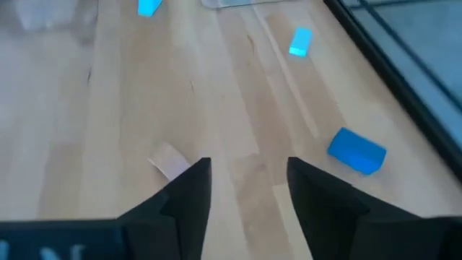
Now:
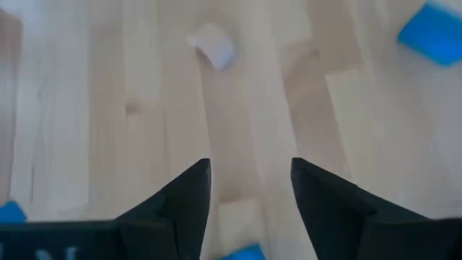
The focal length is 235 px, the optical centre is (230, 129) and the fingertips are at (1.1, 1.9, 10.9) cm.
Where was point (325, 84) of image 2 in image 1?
[272, 194]
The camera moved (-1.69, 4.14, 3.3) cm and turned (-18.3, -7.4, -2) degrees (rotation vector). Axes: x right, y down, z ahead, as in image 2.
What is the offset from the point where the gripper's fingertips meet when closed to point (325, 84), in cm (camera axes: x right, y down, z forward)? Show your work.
Same point in image 1: (272, 194)
Lens distortion: small
Corrected for the turn = (272, 194) rotated by (18.3, 7.4, 2) degrees = (301, 120)
Disparity in y = 120 - 84 = 36 px
Pixels from centre = 120 - 129 = -9 px
Depth = (focal length * move down - pixels from centre * move ahead) / disparity = (235 * 4.14 - (-9) * 3.3) / 36 = (972.9 - (-29.7)) / 36 = 1002.6 / 36 = 27.9 cm
Right of the camera = (x - centre x) * depth / focal length = (325 - 230) * 27.9 / 235 = 11.3 cm
Down from the camera = (y - centre y) * depth / focal length = (84 - 129) * 27.9 / 235 = -5.3 cm
Offset = (right, down, depth) - fingertips = (11.3, -5.3, 27.9) - (1.1, 1.9, 10.9) = (10.2, -7.2, 17.0) cm
Would closing now pinch that exact spot? no
